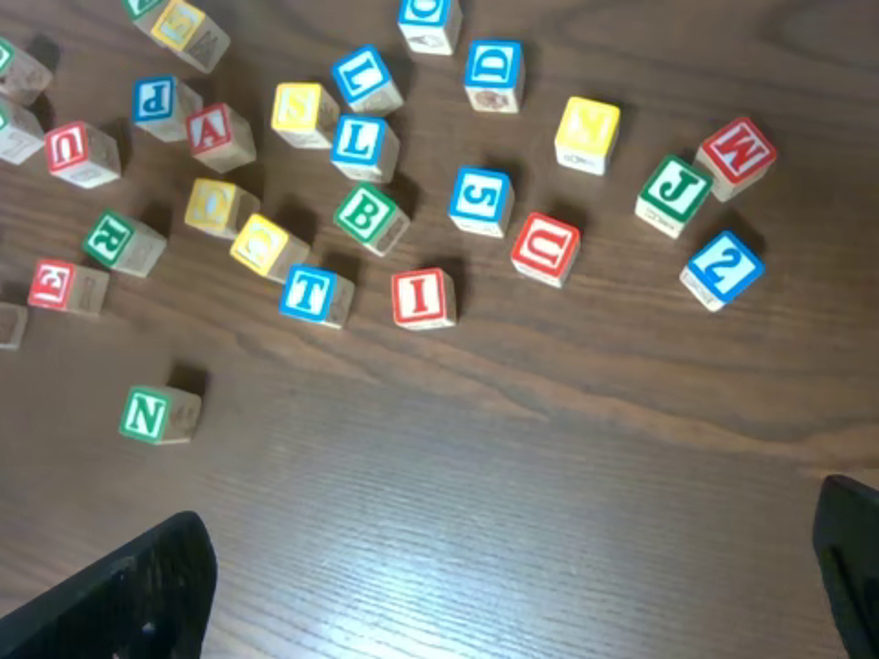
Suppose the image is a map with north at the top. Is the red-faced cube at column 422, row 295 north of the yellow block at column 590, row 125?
No.
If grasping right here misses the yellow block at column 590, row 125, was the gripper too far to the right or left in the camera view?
Left.
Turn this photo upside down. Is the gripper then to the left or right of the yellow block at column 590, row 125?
Right.
